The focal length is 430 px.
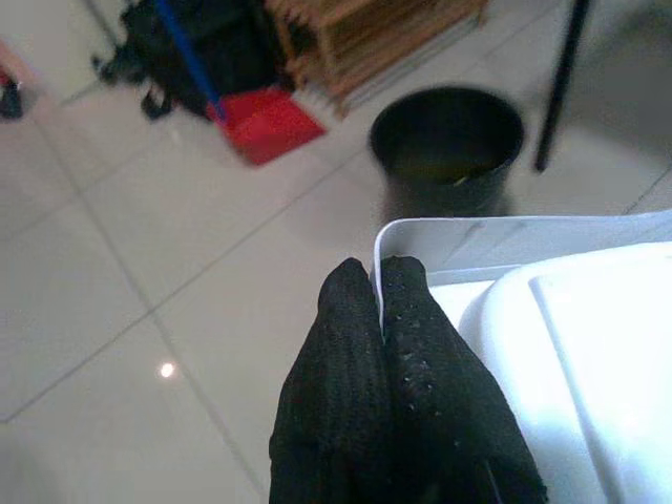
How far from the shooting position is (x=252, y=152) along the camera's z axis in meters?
1.052

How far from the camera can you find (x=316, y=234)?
92.5cm

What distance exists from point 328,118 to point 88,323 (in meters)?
0.773

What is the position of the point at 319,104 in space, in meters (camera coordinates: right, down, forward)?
(-0.058, -0.417, 1.204)

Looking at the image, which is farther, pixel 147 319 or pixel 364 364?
pixel 147 319

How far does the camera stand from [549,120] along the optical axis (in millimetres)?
807

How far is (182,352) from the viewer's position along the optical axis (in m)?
0.838

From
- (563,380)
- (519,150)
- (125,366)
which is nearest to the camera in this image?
(563,380)

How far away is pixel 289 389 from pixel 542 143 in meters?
0.913

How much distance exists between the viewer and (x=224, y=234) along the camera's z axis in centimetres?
98.6

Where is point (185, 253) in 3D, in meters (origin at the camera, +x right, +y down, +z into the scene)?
(-0.356, 0.004, 0.978)

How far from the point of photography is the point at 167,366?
828 mm

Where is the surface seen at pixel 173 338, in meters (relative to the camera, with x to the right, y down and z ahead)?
(-0.337, 0.176, 0.860)

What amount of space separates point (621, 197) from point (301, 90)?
2.814 ft

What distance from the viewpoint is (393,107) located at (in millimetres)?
770

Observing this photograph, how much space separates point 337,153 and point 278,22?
0.356 meters

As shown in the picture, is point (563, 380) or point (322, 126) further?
point (322, 126)

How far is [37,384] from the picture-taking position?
87.2 centimetres

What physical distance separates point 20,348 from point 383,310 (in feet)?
3.700

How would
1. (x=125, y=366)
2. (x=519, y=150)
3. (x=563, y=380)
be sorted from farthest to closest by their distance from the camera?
(x=125, y=366) → (x=519, y=150) → (x=563, y=380)

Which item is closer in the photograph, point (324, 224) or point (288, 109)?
point (324, 224)

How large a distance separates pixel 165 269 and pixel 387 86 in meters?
0.762

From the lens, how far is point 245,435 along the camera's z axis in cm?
72.2
